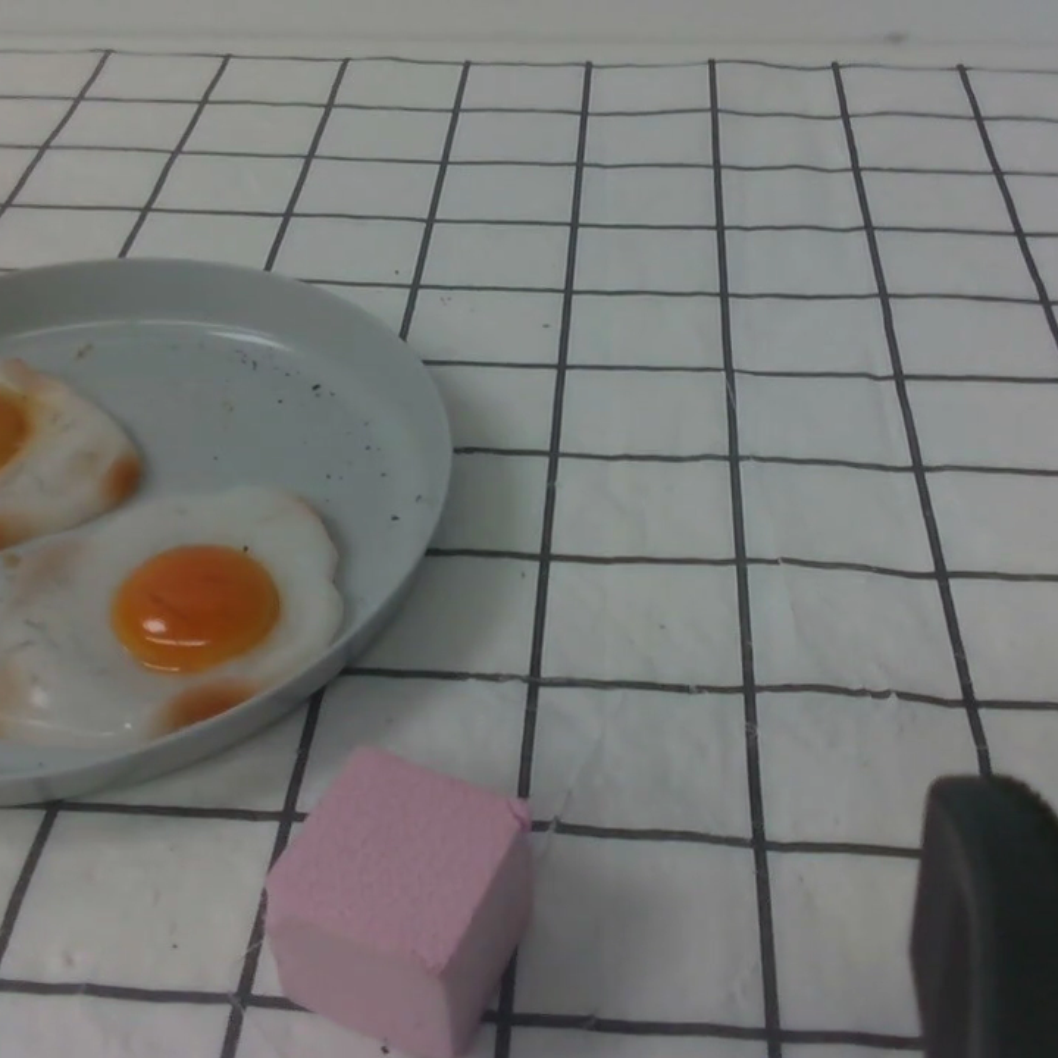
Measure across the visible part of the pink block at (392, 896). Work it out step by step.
True span ≈ 4.6 cm
Endpoints: (285, 852), (515, 948)
Span in pixels = √((515 − 285)² + (948 − 852)²) = 249 px
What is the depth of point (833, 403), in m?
0.37
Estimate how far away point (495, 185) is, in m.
0.46
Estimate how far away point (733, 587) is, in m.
0.32
